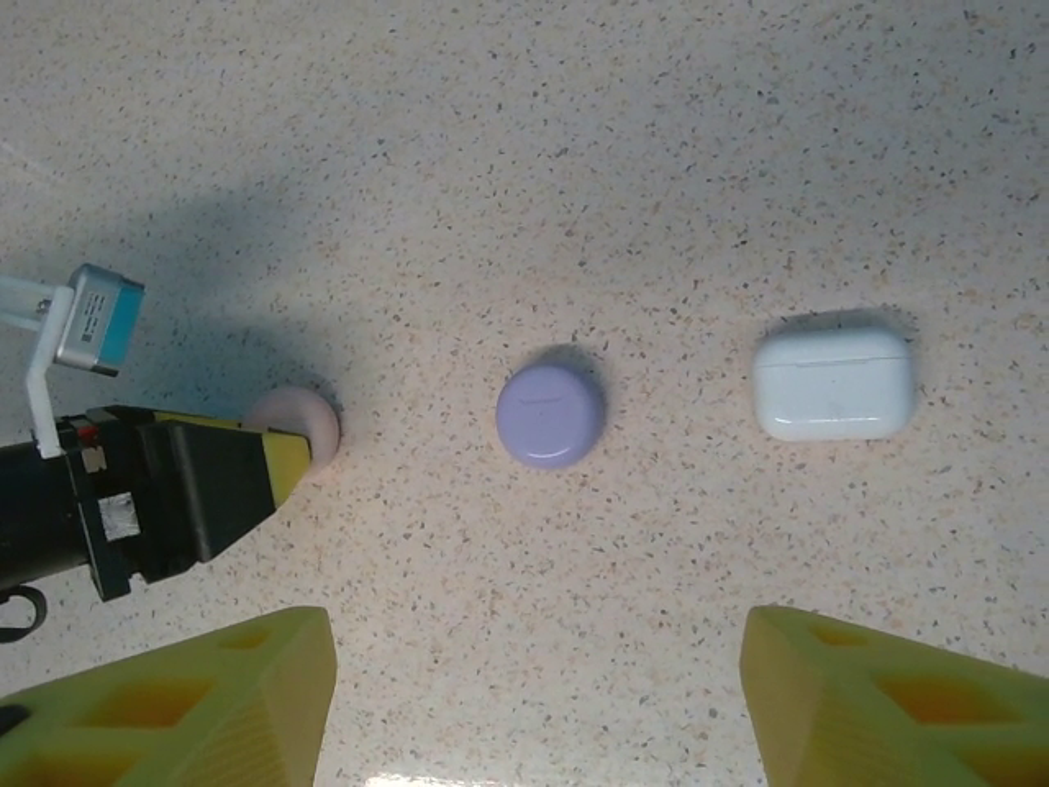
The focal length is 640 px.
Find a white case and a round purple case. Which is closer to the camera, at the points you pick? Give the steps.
White case: pixel (833, 381), depth ≈ 25.0 cm
Round purple case: pixel (551, 412), depth ≈ 28.5 cm
Compare the depths: 25.0 < 28.5
Closer: white case
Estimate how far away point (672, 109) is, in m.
0.31
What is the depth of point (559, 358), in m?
0.31
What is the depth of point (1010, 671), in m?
0.07
